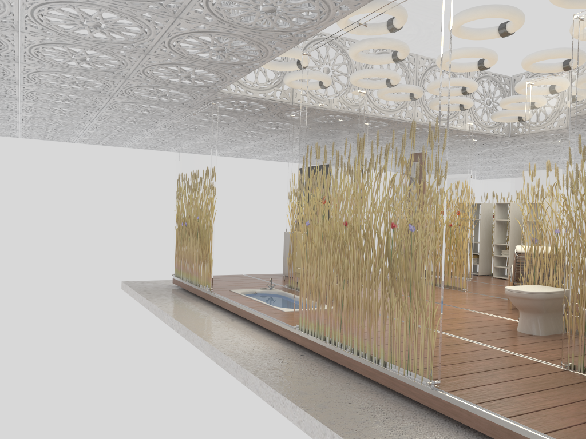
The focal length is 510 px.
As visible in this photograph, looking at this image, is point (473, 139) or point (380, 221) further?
point (473, 139)

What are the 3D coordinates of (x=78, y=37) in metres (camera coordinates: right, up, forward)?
(-2.16, 1.83, 5.10)

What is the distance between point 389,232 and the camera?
3.56m

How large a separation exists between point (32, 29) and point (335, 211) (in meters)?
3.46

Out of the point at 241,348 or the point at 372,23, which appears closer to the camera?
the point at 372,23

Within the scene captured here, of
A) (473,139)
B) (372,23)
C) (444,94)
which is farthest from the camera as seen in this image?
(473,139)

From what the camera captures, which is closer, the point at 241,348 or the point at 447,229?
the point at 241,348

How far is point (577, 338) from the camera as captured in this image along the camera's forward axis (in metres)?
3.63

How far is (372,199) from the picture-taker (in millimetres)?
3743

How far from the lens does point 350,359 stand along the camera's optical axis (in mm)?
3963

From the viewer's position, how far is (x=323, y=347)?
4.32 meters

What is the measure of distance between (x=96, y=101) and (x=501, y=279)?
7.92 metres

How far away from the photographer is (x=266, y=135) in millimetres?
10791

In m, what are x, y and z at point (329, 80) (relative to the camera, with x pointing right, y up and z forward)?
(0.31, 1.18, 4.31)

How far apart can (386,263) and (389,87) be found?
1.25m

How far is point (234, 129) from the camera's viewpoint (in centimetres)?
1027

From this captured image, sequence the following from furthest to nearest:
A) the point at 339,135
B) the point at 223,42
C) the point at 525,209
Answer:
the point at 525,209
the point at 223,42
the point at 339,135

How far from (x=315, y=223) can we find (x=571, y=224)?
6.51ft

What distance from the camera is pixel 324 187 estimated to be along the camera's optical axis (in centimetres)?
434

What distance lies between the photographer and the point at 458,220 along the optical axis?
793cm

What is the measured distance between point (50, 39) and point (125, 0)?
5.11ft

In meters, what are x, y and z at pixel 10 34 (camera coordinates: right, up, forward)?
(-2.82, 1.85, 5.07)

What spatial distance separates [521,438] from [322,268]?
81.7 inches
